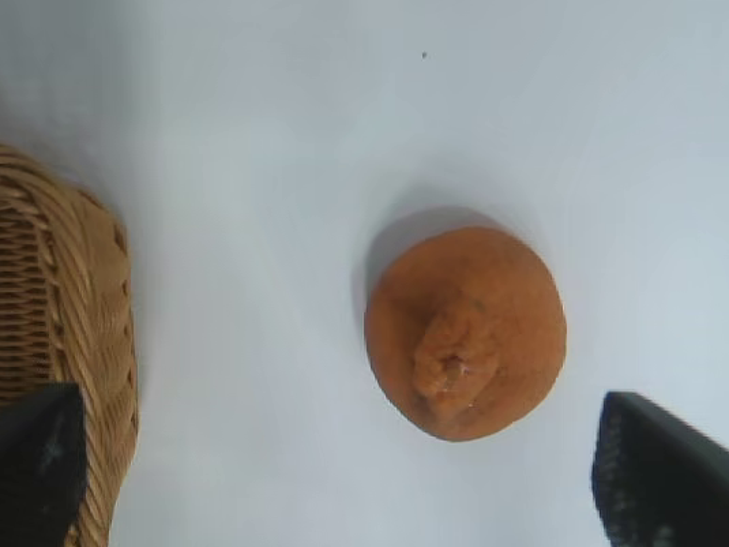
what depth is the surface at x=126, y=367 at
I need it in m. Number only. 0.276
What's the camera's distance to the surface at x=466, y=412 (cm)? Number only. 26.8
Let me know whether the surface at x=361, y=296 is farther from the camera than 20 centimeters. yes
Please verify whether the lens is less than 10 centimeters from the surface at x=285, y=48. no
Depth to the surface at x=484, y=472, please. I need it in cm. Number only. 30.6
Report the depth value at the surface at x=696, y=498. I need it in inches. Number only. 3.6
